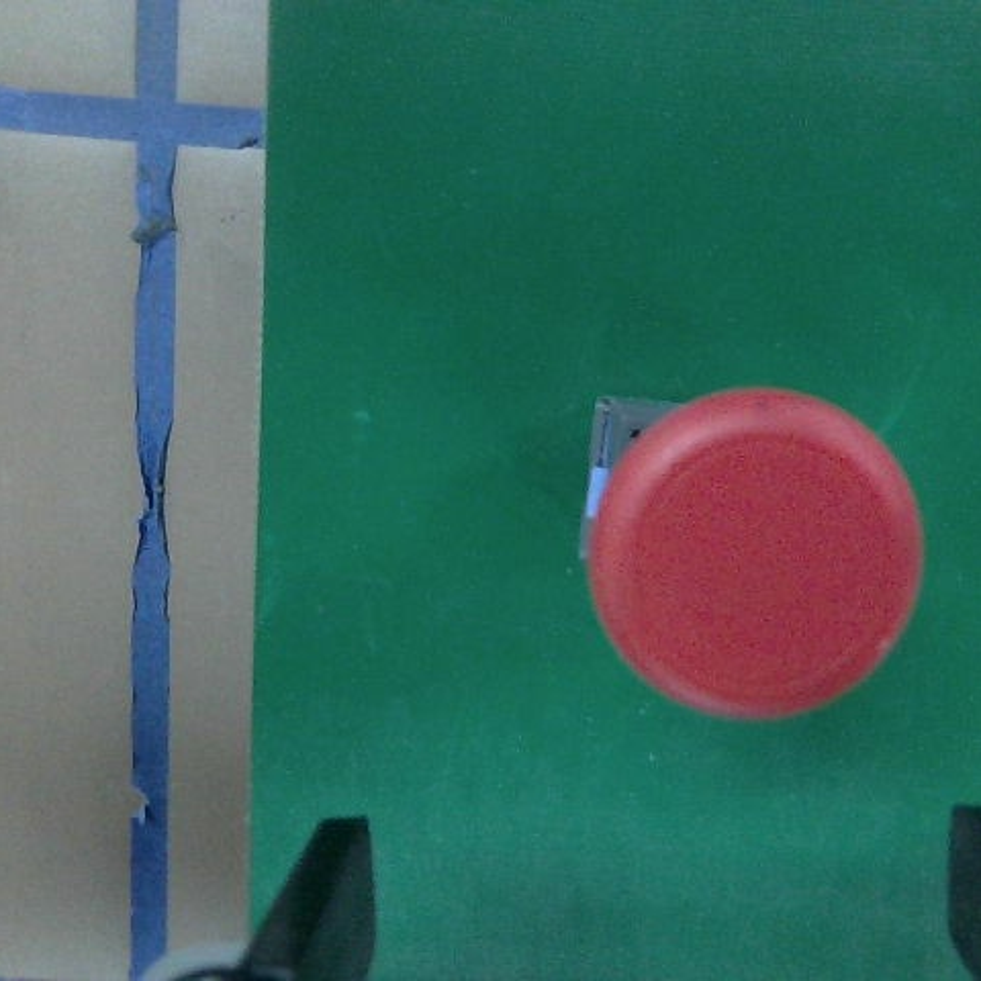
Question: In which lateral direction, left or right, does the red button sit relative to the gripper? Use a full sentence.
Answer: With the gripper as reference, the red button sits to the right.

Question: For the hand to aim right at the red button, up or down according to its camera? Use a full sentence.
Answer: In image space, the end effector points at the red button after moving up.

